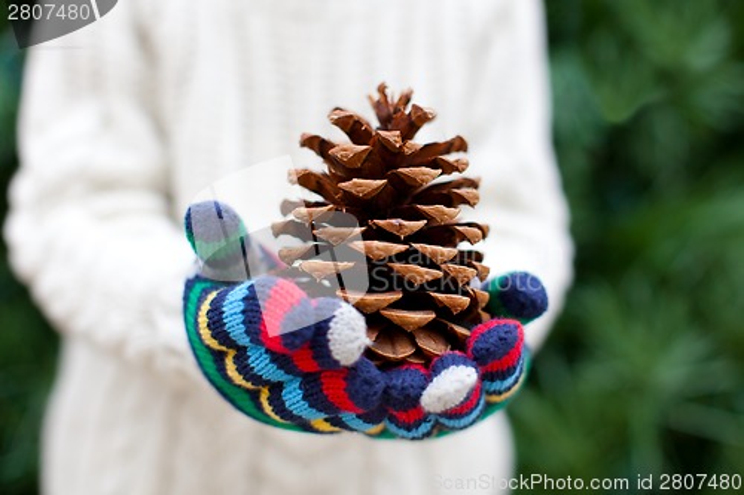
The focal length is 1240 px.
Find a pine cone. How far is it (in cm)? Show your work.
Pixel: (392, 229)
Endpoints: (353, 113), (433, 357)
Apparent span = sqrt((433 - 353)^2 + (357 - 113)^2) = 257 px
True span: about 12.0 cm
Depth = focal length * true span / apparent span = 1240 * 12.0 / 257 = 57.9 cm
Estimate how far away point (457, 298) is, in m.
0.570
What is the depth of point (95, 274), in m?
0.752
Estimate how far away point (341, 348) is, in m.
0.544
